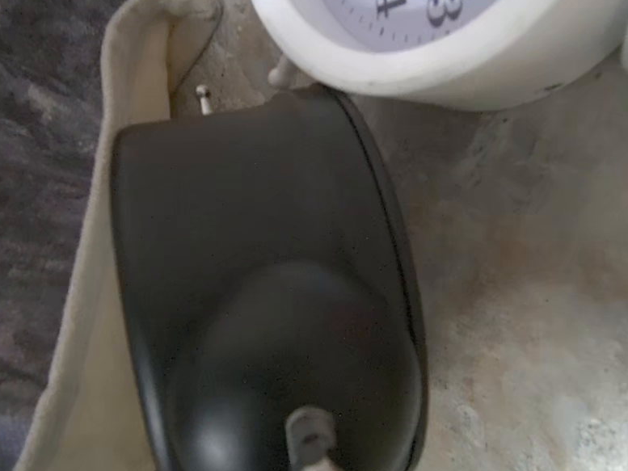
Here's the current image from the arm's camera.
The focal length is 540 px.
The spot at pixel [69, 393] lies at roughly 126 mm from the camera.
The spot at pixel [268, 221] lies at roughly 114 mm from the camera.
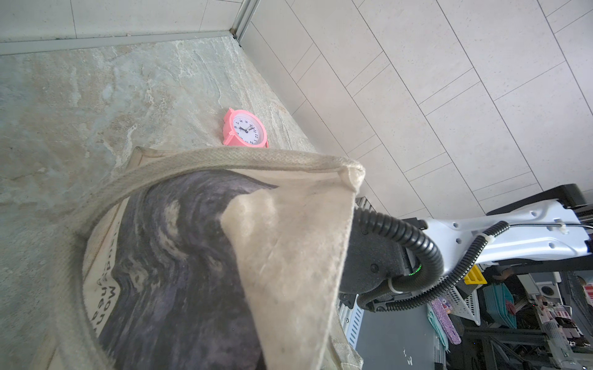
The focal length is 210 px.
The spot at pixel [263, 125] lies at roughly 603 mm from the camera.
The spot at pixel [322, 146] lies at roughly 770 mm from the camera.
